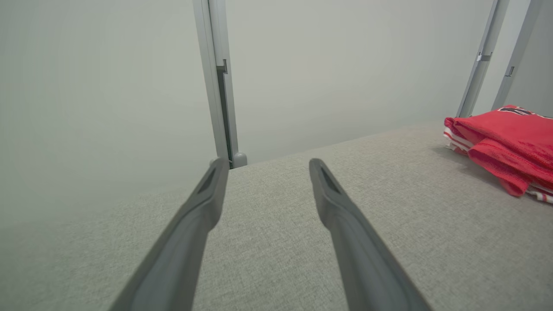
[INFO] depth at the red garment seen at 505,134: 10 in
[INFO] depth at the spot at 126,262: 7 in
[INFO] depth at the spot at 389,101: 31 in
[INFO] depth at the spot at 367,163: 13 in
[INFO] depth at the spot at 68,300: 6 in
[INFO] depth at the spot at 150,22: 17 in
